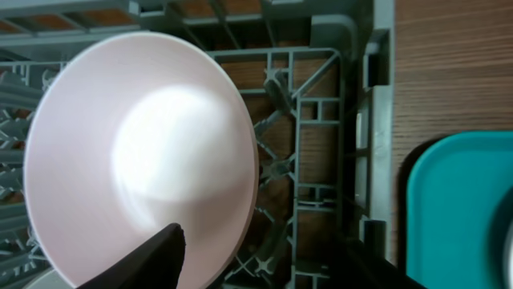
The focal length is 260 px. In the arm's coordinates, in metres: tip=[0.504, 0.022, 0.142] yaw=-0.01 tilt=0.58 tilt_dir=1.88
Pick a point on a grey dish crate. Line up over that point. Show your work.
Grey dish crate: at (321, 120)
Where the gripper would land: (286, 198)
Gap right in the image ≈ 0.029 m
Gap up in the image ≈ 0.065 m
Image right, in the arm's axes = (cos(yaw), sin(yaw)) = (cos(-0.01), sin(-0.01)) = (1.000, -0.010)
Image up, in the arm's axes = (-sin(yaw), cos(yaw)) = (0.010, 1.000)
Move = gap right × image right + gap up × image up = 0.029 × (1.000, -0.010) + 0.065 × (0.010, 1.000) = (0.030, 0.065) m
Goal = tip + move = (0.504, 0.022) + (0.030, 0.065) = (0.534, 0.087) m
Length of the move = √(0.030² + 0.065²) = 0.072 m
Lined up to begin with (within 0.02 m)? 0.072 ≥ 0.02, so no
